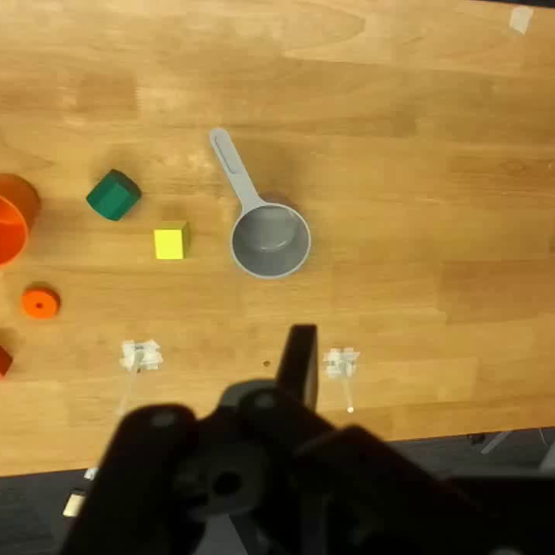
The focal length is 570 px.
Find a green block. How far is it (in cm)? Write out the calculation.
Location: (114, 196)
Endpoints: (97, 213), (131, 179)
Span in the image = sqrt((131 - 97)^2 + (213 - 179)^2) = 48 px
Actual span: about 4.8 cm
Distance = focal length * actual span / span in the image = 570 * 4.8 / 48 = 57.0 cm
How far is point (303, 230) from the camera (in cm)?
63.0
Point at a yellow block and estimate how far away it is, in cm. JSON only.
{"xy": [172, 243], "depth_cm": 60.5}
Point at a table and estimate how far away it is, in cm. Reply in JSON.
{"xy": [498, 253], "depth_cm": 74.1}
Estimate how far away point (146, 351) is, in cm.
68.8
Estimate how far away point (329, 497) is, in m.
0.090
